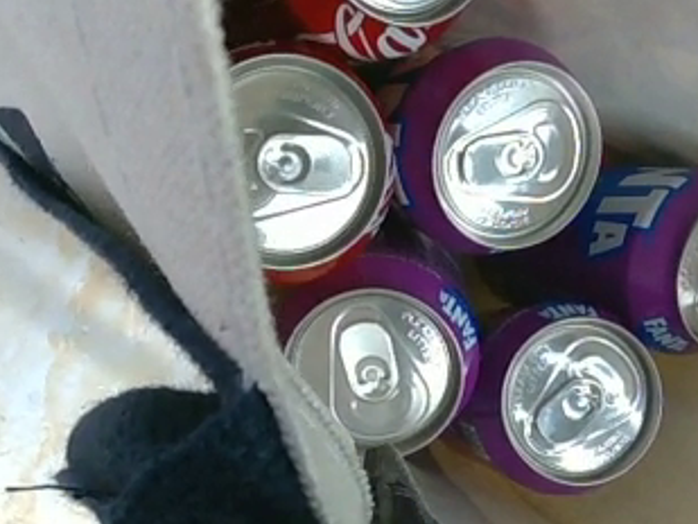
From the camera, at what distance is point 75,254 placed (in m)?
0.335

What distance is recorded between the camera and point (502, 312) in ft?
0.970

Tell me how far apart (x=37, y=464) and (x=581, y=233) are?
227 millimetres

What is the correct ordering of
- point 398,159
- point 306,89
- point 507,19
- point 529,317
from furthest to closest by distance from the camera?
point 507,19 → point 529,317 → point 398,159 → point 306,89

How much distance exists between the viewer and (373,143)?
0.236 meters

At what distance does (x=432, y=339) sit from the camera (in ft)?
0.841

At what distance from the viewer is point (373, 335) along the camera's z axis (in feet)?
0.826

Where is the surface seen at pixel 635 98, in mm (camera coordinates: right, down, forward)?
(99, -56, 308)

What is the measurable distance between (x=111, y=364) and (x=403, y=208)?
0.148m

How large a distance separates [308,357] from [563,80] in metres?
0.108

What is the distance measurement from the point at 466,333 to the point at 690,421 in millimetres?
106

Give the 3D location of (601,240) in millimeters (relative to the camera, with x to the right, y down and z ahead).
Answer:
(85, -7, 297)

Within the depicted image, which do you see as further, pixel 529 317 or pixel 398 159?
pixel 529 317

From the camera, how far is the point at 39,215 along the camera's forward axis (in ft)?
1.071

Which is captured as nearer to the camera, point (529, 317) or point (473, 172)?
point (473, 172)

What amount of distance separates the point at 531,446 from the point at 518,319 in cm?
4.1

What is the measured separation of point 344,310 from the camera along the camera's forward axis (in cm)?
24.8

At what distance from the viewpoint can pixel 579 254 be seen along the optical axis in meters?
0.303

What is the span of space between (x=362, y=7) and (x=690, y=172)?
131mm

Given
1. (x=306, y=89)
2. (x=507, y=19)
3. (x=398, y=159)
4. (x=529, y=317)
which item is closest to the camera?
(x=306, y=89)

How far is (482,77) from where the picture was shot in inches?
9.84

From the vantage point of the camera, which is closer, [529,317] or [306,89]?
[306,89]

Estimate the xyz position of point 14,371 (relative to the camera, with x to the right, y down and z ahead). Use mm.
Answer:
(-128, 42, 336)
